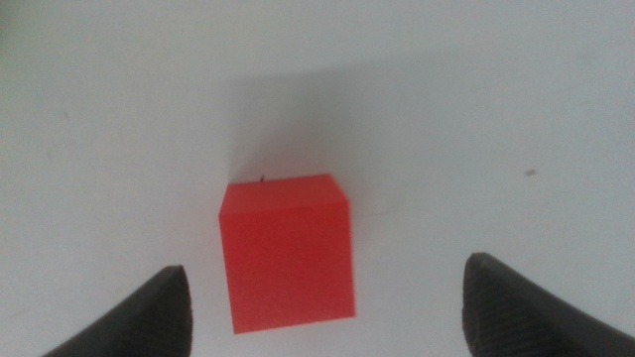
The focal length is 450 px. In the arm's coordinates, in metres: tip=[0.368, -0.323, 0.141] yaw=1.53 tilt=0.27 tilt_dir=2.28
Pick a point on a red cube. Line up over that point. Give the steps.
Red cube: pixel (283, 216)
Where the gripper would land: (303, 243)
Offset right in the picture ≈ -0.007 m
Offset up in the picture ≈ 0.011 m
Picture right, in the arm's axes = (cos(yaw), sin(yaw)) = (cos(1.53), sin(1.53)) = (0.041, 0.999)
Picture up, in the arm's axes = (-sin(yaw), cos(yaw)) = (-0.999, 0.041)
Move = offset right × picture right + offset up × picture up = -0.007 × (0.041, 0.999) + 0.011 × (-0.999, 0.041) = (-0.011, -0.007) m
New position = tip + move = (0.368, -0.323) + (-0.011, -0.007) = (0.357, -0.330) m
Distance to move = √((-0.011)² + (-0.007)²) = 0.013 m
Lined up before moving (within 0.02 m)? 0.013 < 0.02, so yes
